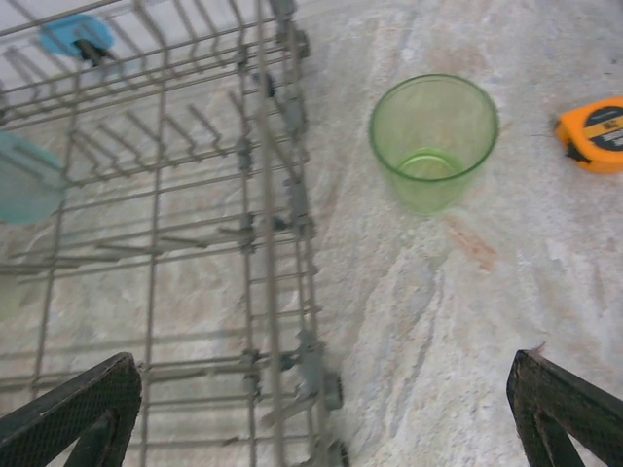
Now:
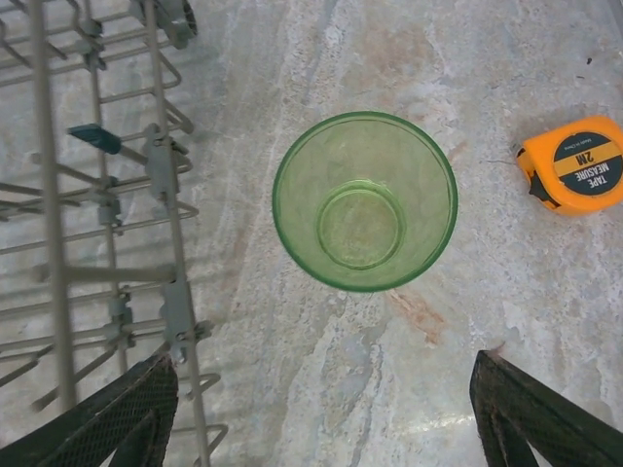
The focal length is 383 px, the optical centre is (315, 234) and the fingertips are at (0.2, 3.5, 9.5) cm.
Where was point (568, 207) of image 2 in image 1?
[598, 163]
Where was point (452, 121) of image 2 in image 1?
[500, 107]
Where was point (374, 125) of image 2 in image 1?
[441, 87]
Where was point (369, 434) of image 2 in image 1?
[432, 340]
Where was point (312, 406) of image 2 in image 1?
[385, 316]
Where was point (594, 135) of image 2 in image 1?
[618, 108]
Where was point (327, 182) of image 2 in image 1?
[403, 144]
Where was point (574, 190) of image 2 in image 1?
[602, 147]
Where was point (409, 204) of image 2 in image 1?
[464, 156]
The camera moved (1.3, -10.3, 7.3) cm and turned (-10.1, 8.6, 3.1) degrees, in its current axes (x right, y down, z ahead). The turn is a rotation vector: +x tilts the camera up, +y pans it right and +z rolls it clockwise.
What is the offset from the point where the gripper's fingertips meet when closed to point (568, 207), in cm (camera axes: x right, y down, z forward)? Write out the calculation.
Same point in image 1: (598, 163)
Lens distortion: small
Corrected for the turn = (598, 163) rotated by (10.1, -8.6, -3.1) degrees = (523, 87)
Disparity in y = 87 - 207 = -120 px
Pixels from centre = 87 - 234 = -147 px
Depth = (focal length * move down - pixels from centre * move ahead) / disparity = (383 * (-10.3) - (-147) * 7.3) / (-120) = (-3944.9 - (-1073.1)) / (-120) = -2871.8 / (-120) = 23.9 cm
Right of the camera ≈ 16.0 cm
Down from the camera ≈ -1.7 cm
Offset = (right, down, depth) - fingertips = (16.0, -1.7, 23.9) - (0.2, 3.5, 9.5) = (15.8, -5.2, 14.4) cm
Between the fingers? no
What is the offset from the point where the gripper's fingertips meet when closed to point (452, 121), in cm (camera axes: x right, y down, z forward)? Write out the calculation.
Same point in image 1: (500, 107)
Lens distortion: small
Corrected for the turn = (500, 107) rotated by (10.1, -8.6, -3.1) degrees = (436, 28)
Disparity in y = 28 - 121 = -93 px
Pixels from centre = 28 - 234 = -206 px
Depth = (focal length * move down - pixels from centre * move ahead) / disparity = (383 * (-10.3) - (-206) * 7.3) / (-93) = (-3944.9 - (-1503.8)) / (-93) = -2441.1 / (-93) = 26.2 cm
Right of the camera = (x - centre x) * depth / focal length = (452 - 315) * 26.2 / 383 = 9.4 cm
Down from the camera = (y - centre y) * depth / focal length = (121 - 234) * 26.2 / 383 = -7.7 cm
Offset = (right, down, depth) - fingertips = (9.4, -7.7, 26.2) - (0.2, 3.5, 9.5) = (9.2, -11.2, 16.7) cm
Between the fingers? no
